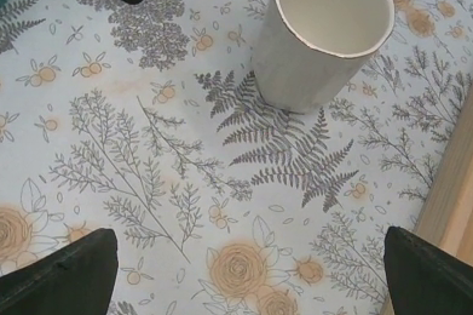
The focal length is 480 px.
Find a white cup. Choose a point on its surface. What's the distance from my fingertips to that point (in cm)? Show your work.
Where the fingertips would meet: pixel (250, 240), depth ~ 14.9 cm
White cup: pixel (330, 9), depth ~ 33.0 cm
Forward = object depth - fingertip depth = 33.0 - 14.9 = 18.1 cm
Right of the fingertips ~ 5.4 cm
Down from the fingertips ~ -13.7 cm
Straight-line distance = sqrt(forward**2 + right**2 + down**2) = sqrt(18.1**2 + 5.4**2 + (-13.7)**2) = 23.3 cm
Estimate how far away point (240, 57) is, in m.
0.410
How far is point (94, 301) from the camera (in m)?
0.128
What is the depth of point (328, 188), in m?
0.393
